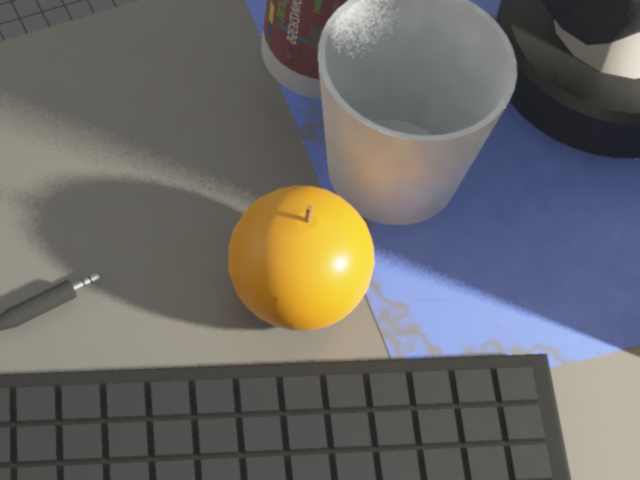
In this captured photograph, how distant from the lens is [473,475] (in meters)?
0.789

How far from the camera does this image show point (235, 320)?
84.0 cm

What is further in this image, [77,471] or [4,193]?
[4,193]

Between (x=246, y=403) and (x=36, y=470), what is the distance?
0.094 metres

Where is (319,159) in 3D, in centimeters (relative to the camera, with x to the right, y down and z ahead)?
(0.0, -3.9, 89.4)

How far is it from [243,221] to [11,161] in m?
0.131

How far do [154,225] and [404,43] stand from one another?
0.474 ft

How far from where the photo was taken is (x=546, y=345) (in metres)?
0.849

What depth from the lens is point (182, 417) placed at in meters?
0.794

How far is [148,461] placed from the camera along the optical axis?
2.561 ft

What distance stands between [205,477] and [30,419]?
0.078m

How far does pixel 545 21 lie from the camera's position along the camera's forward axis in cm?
91.0

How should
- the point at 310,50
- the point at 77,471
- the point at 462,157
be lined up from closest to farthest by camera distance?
the point at 77,471 < the point at 462,157 < the point at 310,50

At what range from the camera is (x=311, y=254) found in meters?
0.796

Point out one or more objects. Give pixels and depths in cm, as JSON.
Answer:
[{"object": "cup", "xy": [413, 93], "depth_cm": 89.3}]

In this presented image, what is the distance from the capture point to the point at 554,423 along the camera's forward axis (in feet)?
2.658

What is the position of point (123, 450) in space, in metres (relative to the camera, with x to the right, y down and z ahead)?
(-0.082, 0.088, 0.779)

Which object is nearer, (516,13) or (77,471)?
(77,471)
